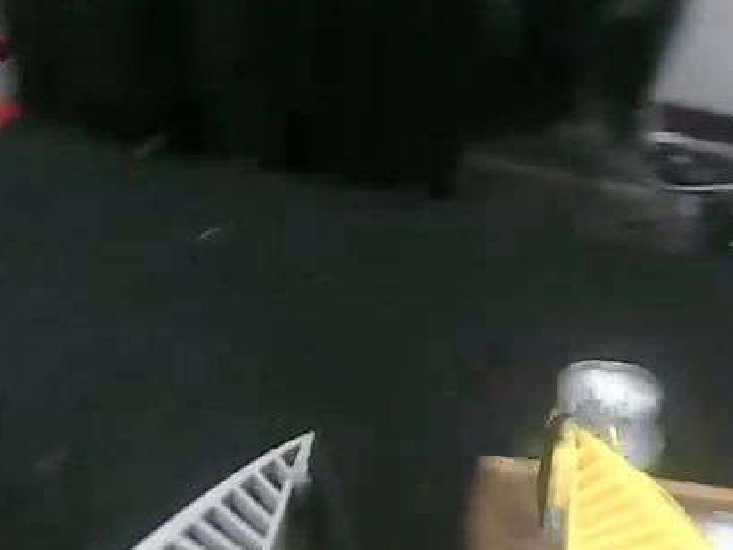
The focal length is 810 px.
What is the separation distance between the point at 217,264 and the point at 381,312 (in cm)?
8.9

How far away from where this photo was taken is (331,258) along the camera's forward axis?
432mm

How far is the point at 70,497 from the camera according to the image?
329 mm

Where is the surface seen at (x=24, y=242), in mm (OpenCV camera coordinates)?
(-173, -16, 421)

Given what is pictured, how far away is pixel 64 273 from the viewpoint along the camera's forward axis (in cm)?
41.0

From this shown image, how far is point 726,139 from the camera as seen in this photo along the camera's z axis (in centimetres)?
160.8

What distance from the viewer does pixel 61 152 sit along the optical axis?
1.545 ft

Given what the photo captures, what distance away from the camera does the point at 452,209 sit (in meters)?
0.467

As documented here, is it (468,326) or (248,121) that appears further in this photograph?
(248,121)

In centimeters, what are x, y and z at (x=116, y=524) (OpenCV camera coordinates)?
(-9.8, 9.8, 32.2)

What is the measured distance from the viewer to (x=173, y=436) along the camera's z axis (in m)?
0.352

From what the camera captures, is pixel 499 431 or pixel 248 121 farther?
pixel 248 121

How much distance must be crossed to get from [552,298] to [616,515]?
33.4 centimetres

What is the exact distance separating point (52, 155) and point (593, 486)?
0.426m

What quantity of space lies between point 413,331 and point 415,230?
73 millimetres

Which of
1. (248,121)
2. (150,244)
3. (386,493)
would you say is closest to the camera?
(386,493)

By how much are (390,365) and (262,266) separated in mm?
90

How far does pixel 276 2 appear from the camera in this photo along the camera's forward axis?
0.545 m

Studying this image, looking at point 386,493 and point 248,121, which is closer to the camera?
point 386,493

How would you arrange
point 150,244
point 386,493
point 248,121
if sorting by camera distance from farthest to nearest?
point 248,121 > point 150,244 > point 386,493

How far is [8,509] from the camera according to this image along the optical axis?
0.323 meters

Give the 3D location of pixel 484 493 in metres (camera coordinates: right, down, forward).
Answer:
(0.051, 0.094, 0.342)

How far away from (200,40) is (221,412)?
295 millimetres
